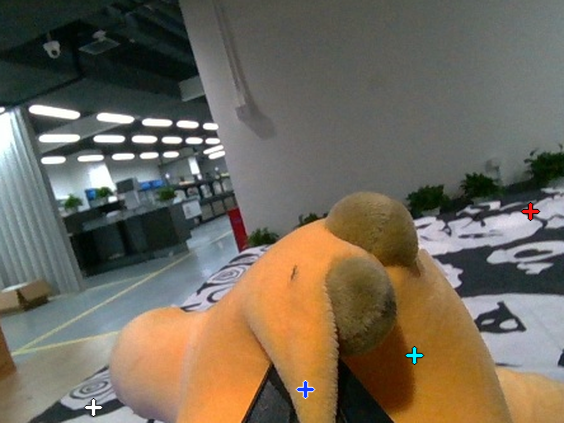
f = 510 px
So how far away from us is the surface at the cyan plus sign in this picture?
Roughly 11.1 cm.

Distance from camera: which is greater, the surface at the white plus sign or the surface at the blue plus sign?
My answer is the surface at the white plus sign.

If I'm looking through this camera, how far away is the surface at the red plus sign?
Roughly 116.4 cm.

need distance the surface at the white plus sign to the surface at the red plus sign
Around 99.8 cm.

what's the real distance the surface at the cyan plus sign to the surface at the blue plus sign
Somewhere around 4.1 cm.

